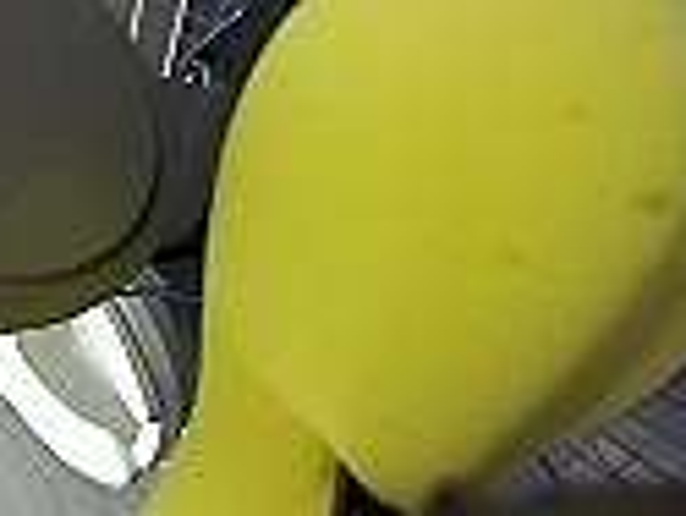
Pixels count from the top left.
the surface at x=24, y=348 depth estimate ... 75.1 cm
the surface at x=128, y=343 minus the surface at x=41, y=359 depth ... -13.6 cm
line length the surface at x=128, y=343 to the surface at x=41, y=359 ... 26.2 cm
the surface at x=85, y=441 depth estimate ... 73.7 cm
